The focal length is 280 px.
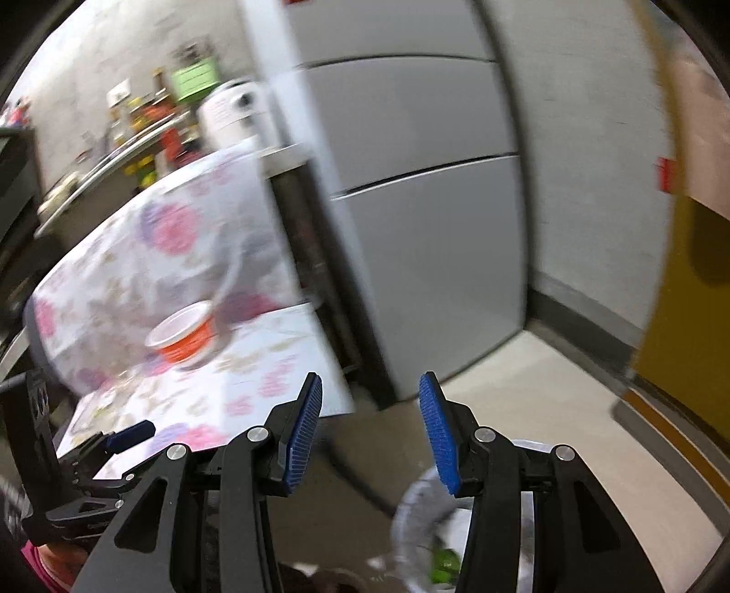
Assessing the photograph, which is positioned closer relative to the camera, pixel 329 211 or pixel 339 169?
pixel 339 169

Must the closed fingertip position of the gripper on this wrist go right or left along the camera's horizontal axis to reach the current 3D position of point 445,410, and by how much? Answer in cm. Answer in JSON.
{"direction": "right", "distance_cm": 2.6}

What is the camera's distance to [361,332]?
781mm

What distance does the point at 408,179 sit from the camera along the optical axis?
51.5 cm

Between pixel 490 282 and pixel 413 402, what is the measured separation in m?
0.413

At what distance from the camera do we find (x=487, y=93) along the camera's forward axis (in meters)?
0.481

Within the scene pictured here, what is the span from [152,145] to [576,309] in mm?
1515

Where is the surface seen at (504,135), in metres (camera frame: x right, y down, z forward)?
(0.348, -0.445, 0.549)

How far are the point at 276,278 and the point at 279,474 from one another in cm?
49.7

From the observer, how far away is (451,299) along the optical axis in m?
0.696

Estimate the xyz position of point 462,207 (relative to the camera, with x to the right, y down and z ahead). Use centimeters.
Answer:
(21.8, -23.8, 59.1)

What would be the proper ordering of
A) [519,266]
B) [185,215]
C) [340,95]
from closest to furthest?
[340,95], [185,215], [519,266]

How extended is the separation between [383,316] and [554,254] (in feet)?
1.894

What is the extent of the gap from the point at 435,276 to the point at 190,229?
1.788 ft

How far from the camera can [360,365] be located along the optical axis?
0.869m

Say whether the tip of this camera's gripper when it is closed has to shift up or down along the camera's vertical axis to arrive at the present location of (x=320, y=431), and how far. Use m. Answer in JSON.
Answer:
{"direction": "down", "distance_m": 0.084}

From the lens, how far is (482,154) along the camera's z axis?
55.2 centimetres

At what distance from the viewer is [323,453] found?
0.265 meters

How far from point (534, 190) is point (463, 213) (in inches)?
12.36

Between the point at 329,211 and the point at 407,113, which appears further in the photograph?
the point at 329,211

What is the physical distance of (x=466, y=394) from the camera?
769 mm

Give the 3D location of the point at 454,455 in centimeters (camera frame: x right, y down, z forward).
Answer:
(2.4, 4.0, 6.9)

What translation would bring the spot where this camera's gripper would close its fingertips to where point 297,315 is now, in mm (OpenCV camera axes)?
(-119, -29, 338)

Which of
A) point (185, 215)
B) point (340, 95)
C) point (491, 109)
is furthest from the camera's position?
point (491, 109)

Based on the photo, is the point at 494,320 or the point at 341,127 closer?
the point at 341,127

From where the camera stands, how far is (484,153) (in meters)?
0.552

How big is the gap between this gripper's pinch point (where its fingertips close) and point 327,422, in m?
0.165
